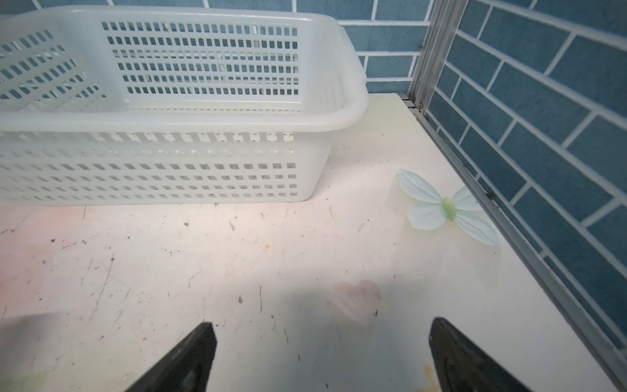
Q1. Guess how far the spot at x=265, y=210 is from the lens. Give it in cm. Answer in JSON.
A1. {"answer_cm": 22.0}

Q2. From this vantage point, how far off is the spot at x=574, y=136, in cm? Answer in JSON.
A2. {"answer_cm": 22.6}

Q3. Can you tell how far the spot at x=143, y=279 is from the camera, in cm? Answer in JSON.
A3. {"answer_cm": 17.3}

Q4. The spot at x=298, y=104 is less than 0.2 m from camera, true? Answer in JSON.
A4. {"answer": false}

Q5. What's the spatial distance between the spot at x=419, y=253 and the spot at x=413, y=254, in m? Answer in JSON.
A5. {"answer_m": 0.006}

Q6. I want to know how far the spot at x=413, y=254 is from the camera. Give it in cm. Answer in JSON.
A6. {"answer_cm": 19.8}

